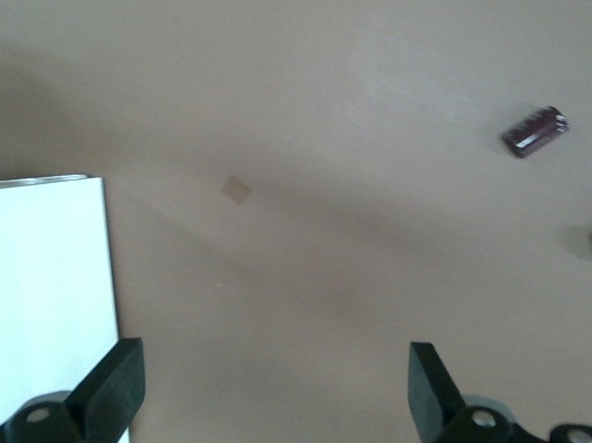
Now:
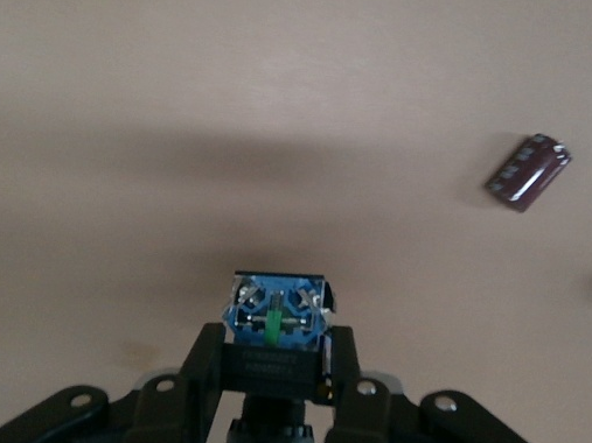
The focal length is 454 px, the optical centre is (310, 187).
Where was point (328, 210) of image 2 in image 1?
[388, 125]
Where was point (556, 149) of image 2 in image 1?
[558, 118]
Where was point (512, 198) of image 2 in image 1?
[517, 145]
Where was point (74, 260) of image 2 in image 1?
[217, 115]
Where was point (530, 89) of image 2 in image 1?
[553, 75]
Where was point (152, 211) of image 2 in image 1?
[275, 96]
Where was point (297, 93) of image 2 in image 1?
[389, 41]
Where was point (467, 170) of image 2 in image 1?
[492, 122]
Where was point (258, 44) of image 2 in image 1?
[372, 3]
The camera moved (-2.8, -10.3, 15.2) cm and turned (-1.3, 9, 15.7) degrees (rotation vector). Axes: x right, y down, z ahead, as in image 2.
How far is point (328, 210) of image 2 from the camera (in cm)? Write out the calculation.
Same point in image 1: (388, 125)
Lens distortion: small
Corrected for the turn = (388, 125) rotated by (1.3, -9, -15.7) degrees = (296, 106)
Disparity in y = 106 - 210 = -104 px
Pixels from centre = 106 - 187 = -81 px
Depth = (focal length × move down - pixels from centre × move ahead) / disparity = (454 × (-10.3) - (-81) × 15.2) / (-104) = (-4676.2 - (-1231.2)) / (-104) = -3445 / (-104) = 33.1 cm
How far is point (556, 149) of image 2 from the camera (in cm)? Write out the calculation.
Same point in image 1: (558, 118)
Lens distortion: small
Corrected for the turn = (558, 118) rotated by (1.3, -9, -15.7) degrees = (447, 61)
Disparity in x = 447 - 556 = -109 px
Pixels from centre = 447 - 310 = 137 px
Depth = (focal length × move right - pixels from centre × move ahead) / disparity = (454 × (-2.8) - 137 × 15.2) / (-109) = (-1271.2 - 2082.4) / (-109) = -3353.6 / (-109) = 30.8 cm
